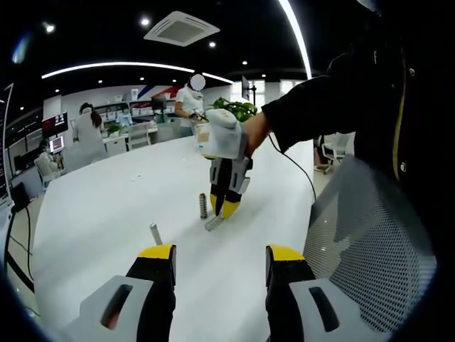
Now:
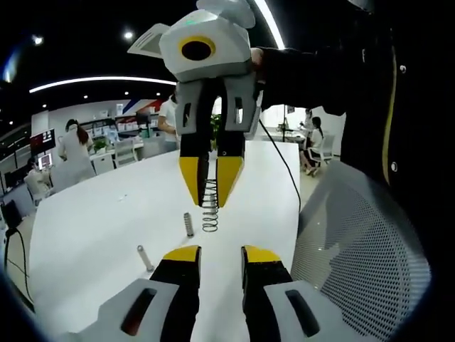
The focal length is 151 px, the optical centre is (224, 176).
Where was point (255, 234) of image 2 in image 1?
[268, 220]
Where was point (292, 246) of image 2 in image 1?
[303, 236]
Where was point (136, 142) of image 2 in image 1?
[150, 127]
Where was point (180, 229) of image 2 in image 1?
[195, 210]
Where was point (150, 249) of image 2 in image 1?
[162, 227]
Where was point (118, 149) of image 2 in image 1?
[131, 133]
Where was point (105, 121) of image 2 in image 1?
[119, 105]
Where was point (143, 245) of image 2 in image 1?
[156, 223]
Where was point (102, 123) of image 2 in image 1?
[116, 107]
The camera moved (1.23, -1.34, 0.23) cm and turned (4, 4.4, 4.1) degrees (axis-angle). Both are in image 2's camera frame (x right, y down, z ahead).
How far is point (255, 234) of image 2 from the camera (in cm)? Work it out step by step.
In image 1: (268, 220)
Lens distortion: small
With the camera's turn undone = (268, 220) rotated by (-4, -4.4, -4.1) degrees = (260, 228)
Disparity in y = 228 - 234 = -6 px, too small to triangulate
Estimated depth ≈ 30.5 cm
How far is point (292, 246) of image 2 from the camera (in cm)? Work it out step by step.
In image 1: (303, 236)
Lens distortion: too large to triangulate
Estimated depth ≈ 25.4 cm
